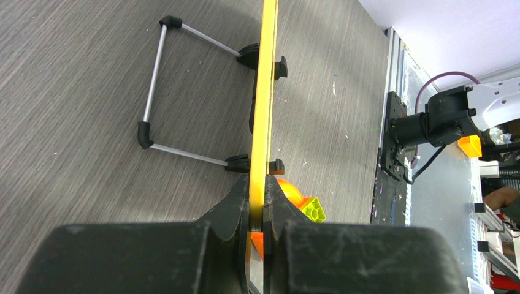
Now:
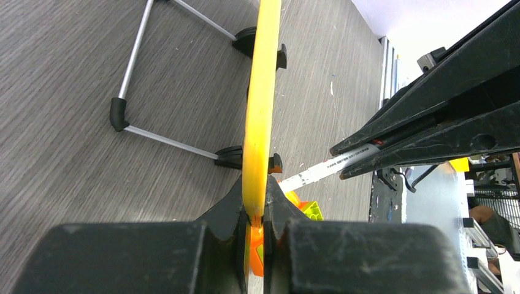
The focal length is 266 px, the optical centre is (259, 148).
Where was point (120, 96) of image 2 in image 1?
[145, 119]
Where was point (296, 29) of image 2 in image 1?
[297, 35]
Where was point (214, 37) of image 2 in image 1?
[220, 55]
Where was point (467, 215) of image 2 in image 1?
[480, 200]
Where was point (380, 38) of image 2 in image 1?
[386, 29]
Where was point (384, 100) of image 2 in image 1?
[389, 93]
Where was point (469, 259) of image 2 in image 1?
[480, 243]
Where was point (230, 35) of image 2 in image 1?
[234, 52]
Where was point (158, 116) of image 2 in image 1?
[176, 132]
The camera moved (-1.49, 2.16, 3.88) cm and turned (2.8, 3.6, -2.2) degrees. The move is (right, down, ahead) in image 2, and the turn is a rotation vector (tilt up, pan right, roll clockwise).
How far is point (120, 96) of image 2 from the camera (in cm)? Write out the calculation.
Same point in image 1: (145, 119)
Lens distortion: small
With the camera's turn undone = (145, 119) rotated by (-2.8, -3.6, 2.2) degrees = (126, 127)
Disparity in y = 127 - 96 = 31 px
Pixels from centre = 127 - 148 = -21 px
Depth = (focal length * move down - pixels from centre * move ahead) / disparity = (266 * 2.16 - (-21) * 3.88) / 31 = (574.56 - (-81.48)) / 31 = 656.04 / 31 = 21.2 cm
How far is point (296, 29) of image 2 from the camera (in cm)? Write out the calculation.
Same point in image 1: (297, 35)
Lens distortion: small
With the camera's turn undone = (297, 35) rotated by (-2.8, -3.6, 2.2) degrees = (283, 52)
Disparity in y = 52 - 29 = 23 px
Pixels from centre = 52 - 148 = -96 px
Depth = (focal length * move down - pixels from centre * move ahead) / disparity = (266 * 2.16 - (-96) * 3.88) / 23 = (574.56 - (-372.48)) / 23 = 947.04 / 23 = 41.2 cm
